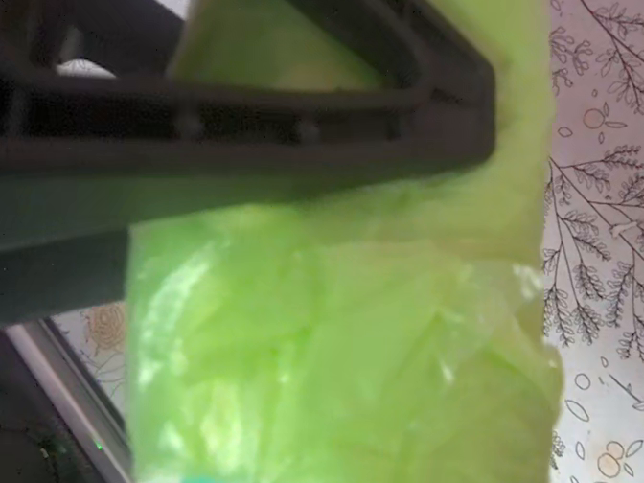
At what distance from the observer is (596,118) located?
282 millimetres

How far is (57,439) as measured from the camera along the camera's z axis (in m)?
0.34

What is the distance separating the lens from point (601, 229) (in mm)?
269

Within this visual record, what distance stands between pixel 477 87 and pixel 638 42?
0.23 m

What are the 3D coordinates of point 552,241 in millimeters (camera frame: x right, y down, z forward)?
(104, 0, 276)

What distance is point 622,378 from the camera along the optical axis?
0.826ft

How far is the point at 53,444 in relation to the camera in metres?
0.34

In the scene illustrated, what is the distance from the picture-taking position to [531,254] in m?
0.11

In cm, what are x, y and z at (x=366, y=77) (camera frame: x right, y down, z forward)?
(0.7, -2.3, 9.6)

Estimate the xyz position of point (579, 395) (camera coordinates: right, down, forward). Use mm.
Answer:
(109, 60, 257)

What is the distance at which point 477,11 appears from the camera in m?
0.10

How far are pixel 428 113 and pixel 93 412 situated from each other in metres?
0.30

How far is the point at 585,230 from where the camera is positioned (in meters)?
0.27

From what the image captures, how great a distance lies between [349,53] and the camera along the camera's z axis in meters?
0.10
